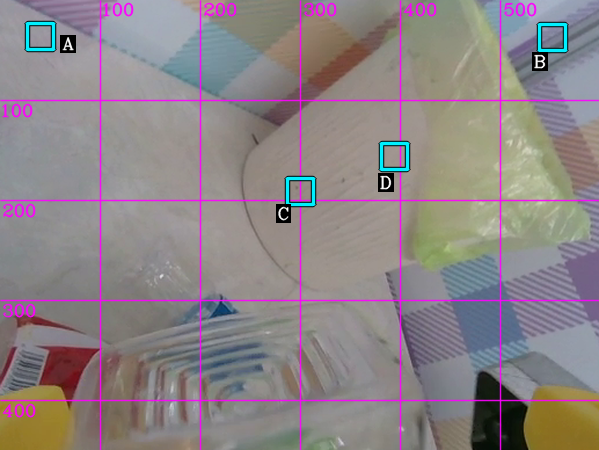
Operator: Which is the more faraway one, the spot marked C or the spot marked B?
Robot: the spot marked B
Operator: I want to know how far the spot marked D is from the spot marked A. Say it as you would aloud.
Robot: thirty-four centimetres
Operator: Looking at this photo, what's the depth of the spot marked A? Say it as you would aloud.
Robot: forty-one centimetres
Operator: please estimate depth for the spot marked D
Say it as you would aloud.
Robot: forty-two centimetres
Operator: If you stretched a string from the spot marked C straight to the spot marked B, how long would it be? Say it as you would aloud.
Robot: forty-seven centimetres
